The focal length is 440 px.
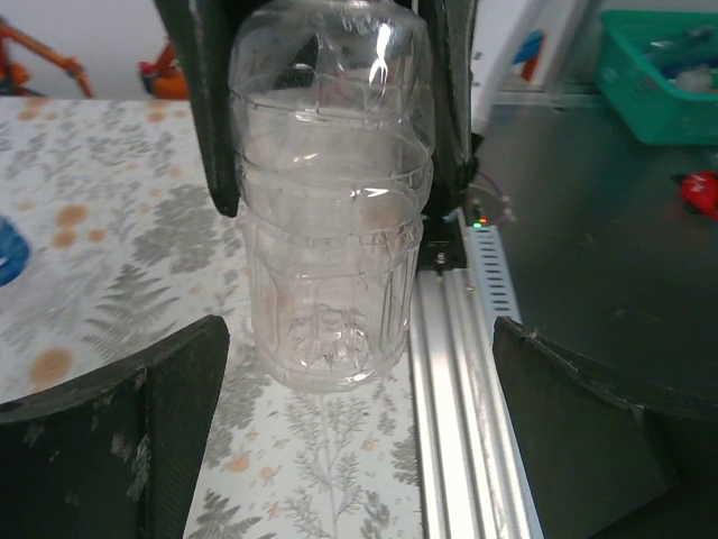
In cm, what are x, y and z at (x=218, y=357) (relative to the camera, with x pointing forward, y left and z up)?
(13.9, 4.3, -2.8)

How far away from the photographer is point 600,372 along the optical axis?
94 mm

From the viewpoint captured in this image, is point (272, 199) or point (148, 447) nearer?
point (148, 447)

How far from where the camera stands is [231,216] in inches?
5.30

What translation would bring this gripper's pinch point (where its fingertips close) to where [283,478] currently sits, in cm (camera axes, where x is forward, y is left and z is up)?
(24.5, 6.6, -16.9)

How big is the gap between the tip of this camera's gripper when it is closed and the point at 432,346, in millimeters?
346

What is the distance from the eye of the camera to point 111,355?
45.8 cm

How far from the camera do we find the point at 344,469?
1.316ft

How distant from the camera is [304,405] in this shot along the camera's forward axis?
43.4cm

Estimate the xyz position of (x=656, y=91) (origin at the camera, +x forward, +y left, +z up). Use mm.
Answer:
(651, -452, 268)

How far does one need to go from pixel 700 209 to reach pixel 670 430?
70.5cm

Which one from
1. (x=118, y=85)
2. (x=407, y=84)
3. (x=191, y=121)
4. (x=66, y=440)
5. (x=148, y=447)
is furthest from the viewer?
(x=118, y=85)

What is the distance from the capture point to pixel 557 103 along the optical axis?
761 mm

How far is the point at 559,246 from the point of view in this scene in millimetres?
568

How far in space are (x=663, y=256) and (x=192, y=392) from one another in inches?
24.77

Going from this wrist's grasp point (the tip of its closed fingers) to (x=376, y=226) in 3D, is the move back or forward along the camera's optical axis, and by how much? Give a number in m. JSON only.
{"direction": "back", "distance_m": 0.020}

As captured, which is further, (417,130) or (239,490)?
(239,490)

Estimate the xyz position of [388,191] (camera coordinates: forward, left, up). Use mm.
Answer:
(125, -10, 22)

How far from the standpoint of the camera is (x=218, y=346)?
0.139 metres

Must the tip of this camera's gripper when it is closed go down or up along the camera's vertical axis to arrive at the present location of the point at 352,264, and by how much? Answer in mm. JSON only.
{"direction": "up", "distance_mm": 21}

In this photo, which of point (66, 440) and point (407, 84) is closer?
point (66, 440)

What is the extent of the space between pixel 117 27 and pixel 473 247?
25.99 inches

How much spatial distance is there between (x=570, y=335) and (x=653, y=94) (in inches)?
16.92

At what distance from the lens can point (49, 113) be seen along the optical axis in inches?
27.32

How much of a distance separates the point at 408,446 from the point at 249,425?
154mm

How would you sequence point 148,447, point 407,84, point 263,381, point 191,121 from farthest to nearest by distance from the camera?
1. point 191,121
2. point 263,381
3. point 407,84
4. point 148,447

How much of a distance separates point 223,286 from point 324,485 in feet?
0.808
